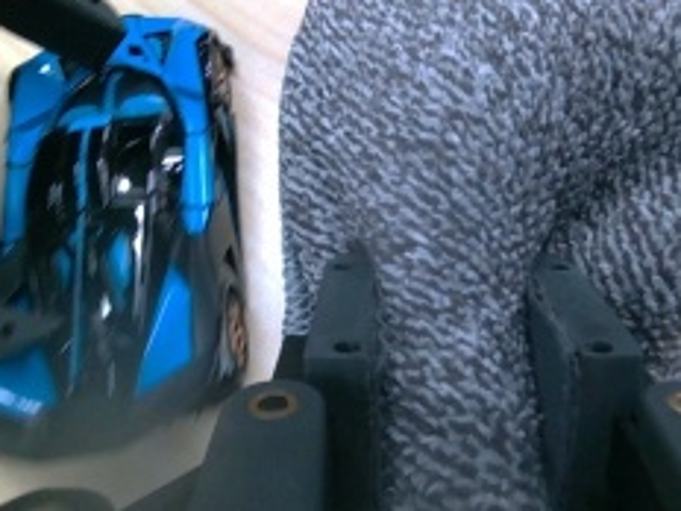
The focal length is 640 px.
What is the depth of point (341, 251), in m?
0.097
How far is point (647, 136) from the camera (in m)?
0.095
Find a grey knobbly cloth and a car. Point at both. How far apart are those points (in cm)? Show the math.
Grey knobbly cloth: pixel (535, 110), depth: about 9.0 cm
Car: pixel (115, 256), depth: about 16.2 cm
Difference across the image: about 9.3 cm
Depth difference = 16.2 - 9.0 = 7.2 cm
Total distance = sqrt(difference across the image^2 + depth difference^2) = sqrt(9.3^2 + 7.2^2) = 11.8 cm
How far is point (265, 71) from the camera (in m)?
0.224
